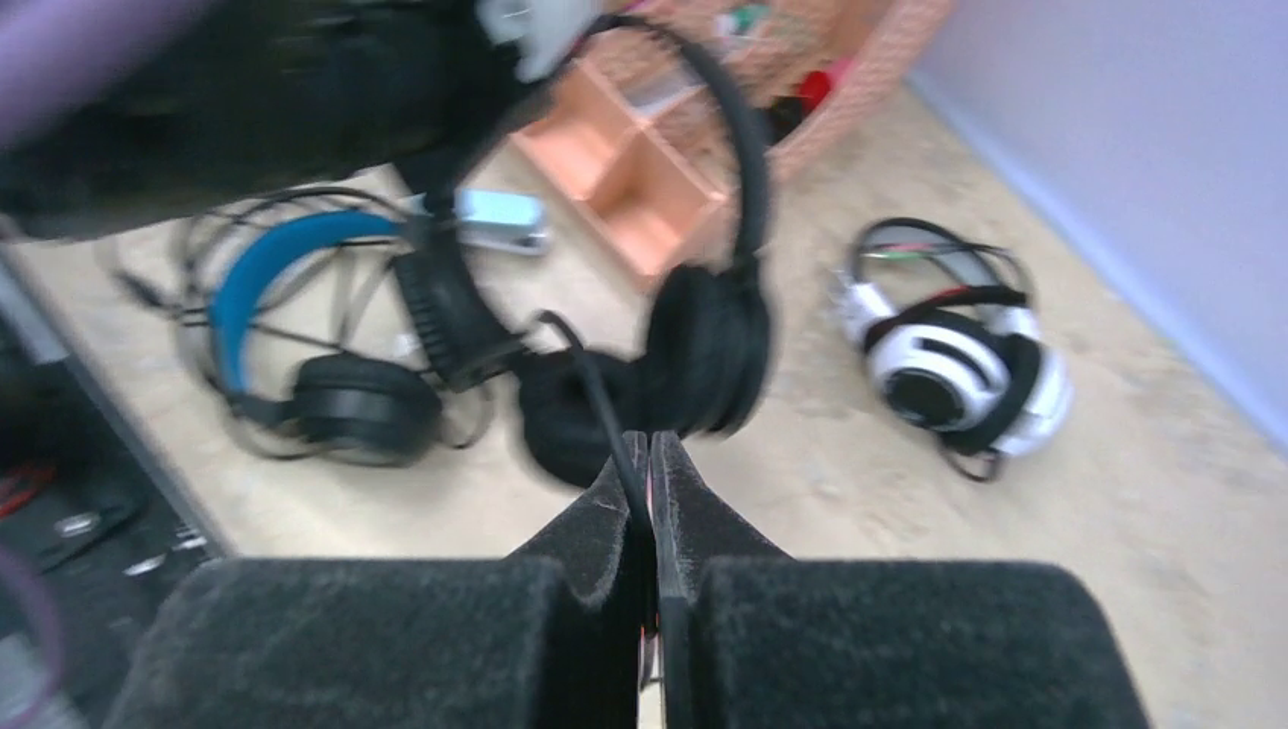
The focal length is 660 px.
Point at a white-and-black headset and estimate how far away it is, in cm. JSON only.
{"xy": [968, 375], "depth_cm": 46.7}
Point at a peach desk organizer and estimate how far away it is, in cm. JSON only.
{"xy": [628, 148], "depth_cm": 49.7}
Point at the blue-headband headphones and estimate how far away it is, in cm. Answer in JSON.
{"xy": [360, 410], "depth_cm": 39.6}
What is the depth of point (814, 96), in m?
0.590
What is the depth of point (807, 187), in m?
0.599
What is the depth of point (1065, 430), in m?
0.564
